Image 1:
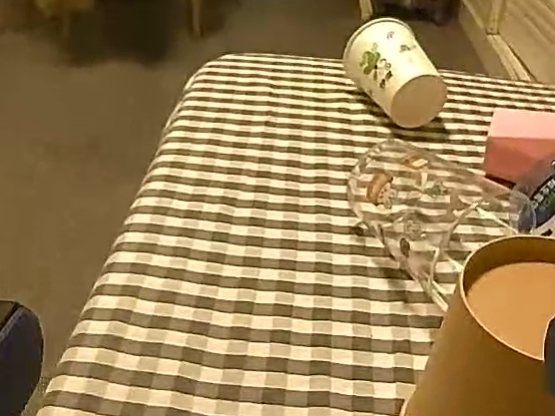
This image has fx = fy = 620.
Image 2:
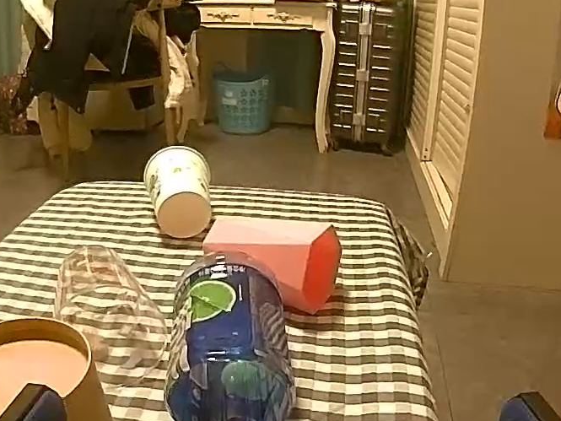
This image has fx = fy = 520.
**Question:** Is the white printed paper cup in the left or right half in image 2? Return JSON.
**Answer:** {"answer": "left"}

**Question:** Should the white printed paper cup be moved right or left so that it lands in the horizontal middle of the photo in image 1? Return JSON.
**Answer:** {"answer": "left"}

